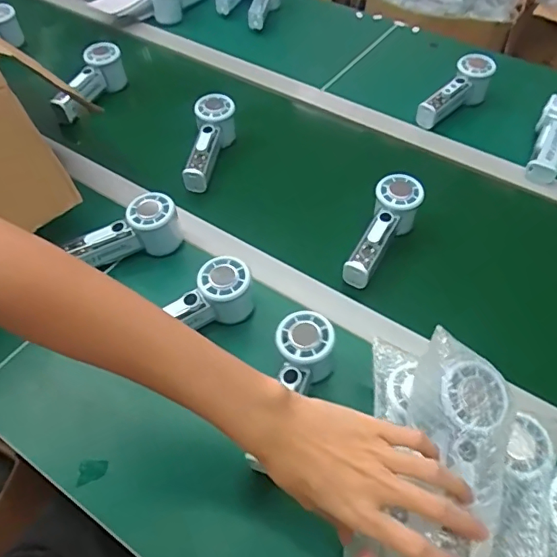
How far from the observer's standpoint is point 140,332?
34.4cm

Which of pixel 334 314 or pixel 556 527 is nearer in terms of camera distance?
pixel 556 527

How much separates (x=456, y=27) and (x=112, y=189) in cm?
144.4

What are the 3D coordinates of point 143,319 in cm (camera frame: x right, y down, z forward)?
(-9.1, 2.8, 34.6)

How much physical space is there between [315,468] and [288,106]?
61.2 cm

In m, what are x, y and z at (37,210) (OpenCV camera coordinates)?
(-0.291, -0.082, 0.614)

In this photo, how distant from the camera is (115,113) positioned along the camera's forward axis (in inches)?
32.90

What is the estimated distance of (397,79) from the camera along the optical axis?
895mm

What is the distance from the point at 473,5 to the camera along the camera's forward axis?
166.7cm

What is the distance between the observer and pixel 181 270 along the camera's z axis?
2.060 feet

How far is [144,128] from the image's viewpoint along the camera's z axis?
2.734 feet

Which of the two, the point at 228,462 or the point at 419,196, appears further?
the point at 419,196

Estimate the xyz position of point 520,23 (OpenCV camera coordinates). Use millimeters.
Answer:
(830, -874, 1745)

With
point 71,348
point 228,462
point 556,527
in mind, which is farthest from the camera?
point 228,462

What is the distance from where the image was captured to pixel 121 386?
0.54 meters

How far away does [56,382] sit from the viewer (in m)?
0.53

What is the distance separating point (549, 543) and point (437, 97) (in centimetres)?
61.9

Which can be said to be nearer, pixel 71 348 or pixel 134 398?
pixel 71 348

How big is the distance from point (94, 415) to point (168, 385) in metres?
0.22

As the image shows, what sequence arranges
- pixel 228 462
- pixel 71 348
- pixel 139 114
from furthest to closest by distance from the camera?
pixel 139 114, pixel 228 462, pixel 71 348

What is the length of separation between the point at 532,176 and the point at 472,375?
43.0 centimetres

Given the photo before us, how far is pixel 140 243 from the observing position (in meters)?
0.62
